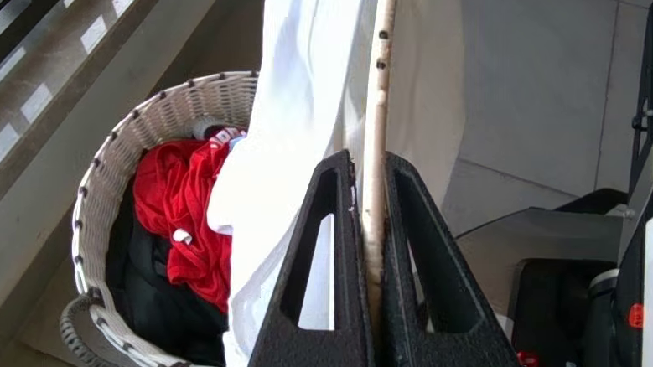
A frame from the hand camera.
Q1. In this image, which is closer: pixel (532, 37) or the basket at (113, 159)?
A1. The basket at (113, 159).

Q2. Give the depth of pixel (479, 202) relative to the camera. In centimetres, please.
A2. Depth: 103 centimetres.

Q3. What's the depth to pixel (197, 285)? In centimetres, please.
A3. The depth is 58 centimetres.

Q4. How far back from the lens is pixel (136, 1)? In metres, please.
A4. Pixel (136, 1) sits about 0.86 metres away.

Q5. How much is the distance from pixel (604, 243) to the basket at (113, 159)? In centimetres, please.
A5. Around 63 centimetres, point to point.

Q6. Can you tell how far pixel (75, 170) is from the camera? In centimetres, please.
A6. Estimated at 87 centimetres.

